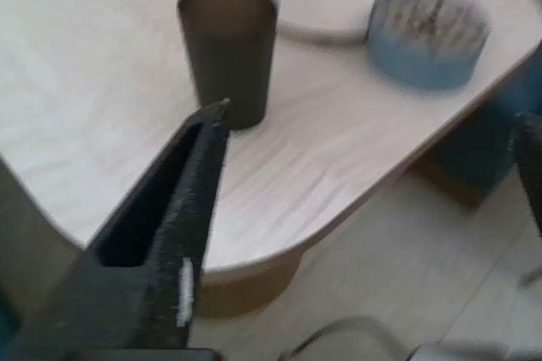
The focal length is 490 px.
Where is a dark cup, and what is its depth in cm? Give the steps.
Location: (226, 3)
Endpoints: (187, 52), (272, 52)
Size in pixels = 272 - 187 = 85 px
Actual size ~ 6.4 cm
Depth = focal length * actual size / size in pixels = 490 * 6.4 / 85 = 36.9 cm
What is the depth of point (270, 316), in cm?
98.7
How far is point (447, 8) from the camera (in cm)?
52.8
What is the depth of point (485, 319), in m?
1.145
